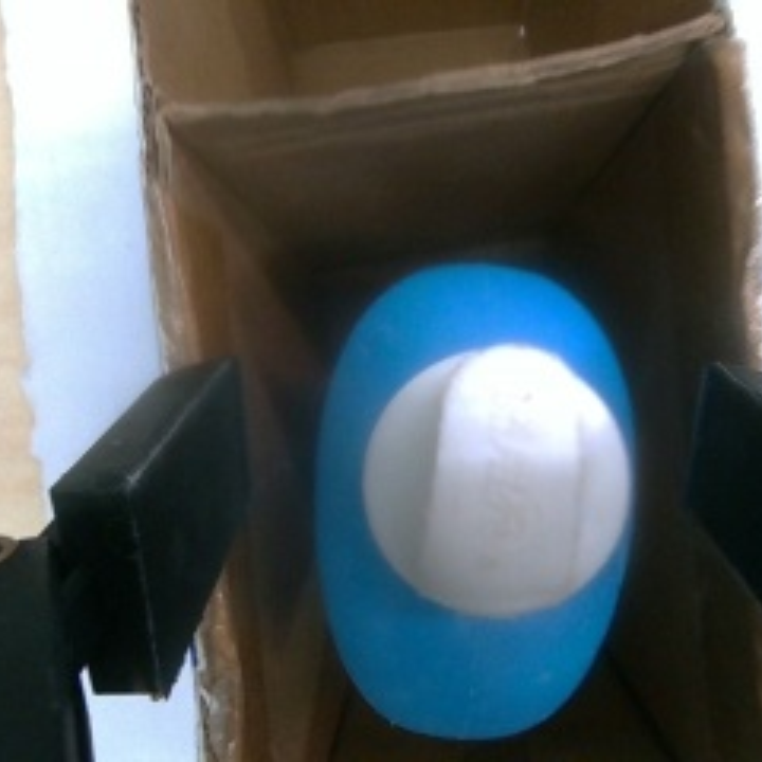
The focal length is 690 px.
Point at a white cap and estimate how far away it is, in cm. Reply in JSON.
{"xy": [496, 465], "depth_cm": 7.6}
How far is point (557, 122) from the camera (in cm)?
13.5
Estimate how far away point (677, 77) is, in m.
0.124
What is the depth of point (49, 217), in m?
0.294
